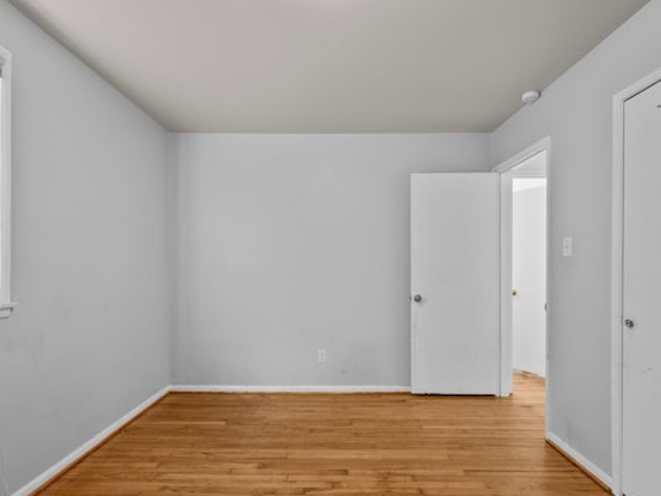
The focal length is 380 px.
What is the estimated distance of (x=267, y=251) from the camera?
12.1 ft

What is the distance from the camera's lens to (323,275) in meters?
3.67

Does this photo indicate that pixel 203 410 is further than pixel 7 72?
Yes

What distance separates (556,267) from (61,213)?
3159mm

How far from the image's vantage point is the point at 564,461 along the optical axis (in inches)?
90.9

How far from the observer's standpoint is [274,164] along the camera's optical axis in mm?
3716

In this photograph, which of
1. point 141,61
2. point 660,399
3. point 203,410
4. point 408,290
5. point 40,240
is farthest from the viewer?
point 408,290

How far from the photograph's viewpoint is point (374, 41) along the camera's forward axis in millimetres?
2208

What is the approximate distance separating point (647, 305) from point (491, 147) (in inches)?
89.4

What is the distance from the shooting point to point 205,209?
12.1 feet

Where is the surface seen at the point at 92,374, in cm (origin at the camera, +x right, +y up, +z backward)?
(-158, -84, -246)

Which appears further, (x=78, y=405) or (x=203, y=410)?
(x=203, y=410)

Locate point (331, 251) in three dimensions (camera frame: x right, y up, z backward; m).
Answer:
(0.01, -0.04, -3.68)

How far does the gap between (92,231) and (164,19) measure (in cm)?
138

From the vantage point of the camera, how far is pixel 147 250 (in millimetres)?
3267

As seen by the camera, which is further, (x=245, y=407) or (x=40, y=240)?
(x=245, y=407)

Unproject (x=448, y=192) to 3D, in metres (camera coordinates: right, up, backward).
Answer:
(1.09, 0.50, -3.52)

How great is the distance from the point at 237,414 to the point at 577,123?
3.20 meters

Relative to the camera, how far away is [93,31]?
2.12m

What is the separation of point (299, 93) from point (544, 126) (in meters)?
1.80

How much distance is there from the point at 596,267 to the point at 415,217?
5.22ft

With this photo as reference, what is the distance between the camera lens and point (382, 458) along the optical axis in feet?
7.59

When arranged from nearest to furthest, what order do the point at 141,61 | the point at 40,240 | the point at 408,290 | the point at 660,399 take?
the point at 660,399 → the point at 40,240 → the point at 141,61 → the point at 408,290
